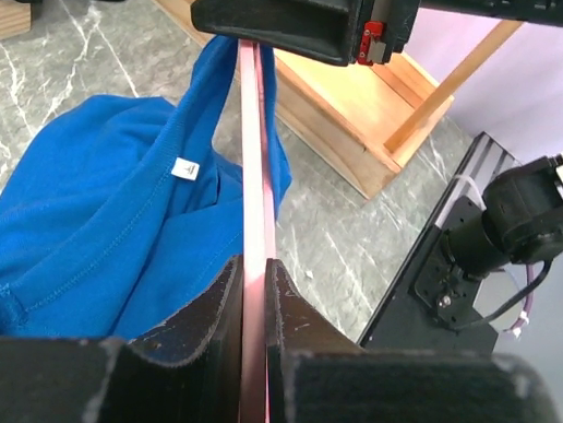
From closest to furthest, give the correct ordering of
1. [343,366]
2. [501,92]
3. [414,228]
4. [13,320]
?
1. [343,366]
2. [13,320]
3. [414,228]
4. [501,92]

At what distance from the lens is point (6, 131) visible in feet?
1.137

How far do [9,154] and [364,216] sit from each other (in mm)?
349

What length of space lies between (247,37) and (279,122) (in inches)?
11.82

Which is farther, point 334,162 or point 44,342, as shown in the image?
point 334,162

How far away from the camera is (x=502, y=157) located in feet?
2.278

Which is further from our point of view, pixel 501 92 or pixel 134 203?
pixel 501 92

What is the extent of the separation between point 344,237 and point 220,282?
1.141 feet

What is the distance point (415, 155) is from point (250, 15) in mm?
440

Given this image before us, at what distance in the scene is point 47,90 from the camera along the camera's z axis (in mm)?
385

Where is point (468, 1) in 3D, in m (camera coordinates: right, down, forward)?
(0.079, -0.088, 0.180)

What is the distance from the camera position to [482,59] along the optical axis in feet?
1.480

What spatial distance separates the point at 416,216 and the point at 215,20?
1.284ft

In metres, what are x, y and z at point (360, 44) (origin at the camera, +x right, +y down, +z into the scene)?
(0.035, -0.074, 0.191)

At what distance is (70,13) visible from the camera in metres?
0.444

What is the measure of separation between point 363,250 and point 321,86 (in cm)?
23.5

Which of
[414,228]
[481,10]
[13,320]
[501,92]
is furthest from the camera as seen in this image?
[501,92]

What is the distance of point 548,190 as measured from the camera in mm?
391

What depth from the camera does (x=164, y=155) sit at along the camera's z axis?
0.261m

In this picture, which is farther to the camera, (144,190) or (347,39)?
(144,190)

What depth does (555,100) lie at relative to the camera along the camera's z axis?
62.9cm

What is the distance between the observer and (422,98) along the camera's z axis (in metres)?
0.626

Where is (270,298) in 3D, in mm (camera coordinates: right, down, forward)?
(-3, 21, 104)
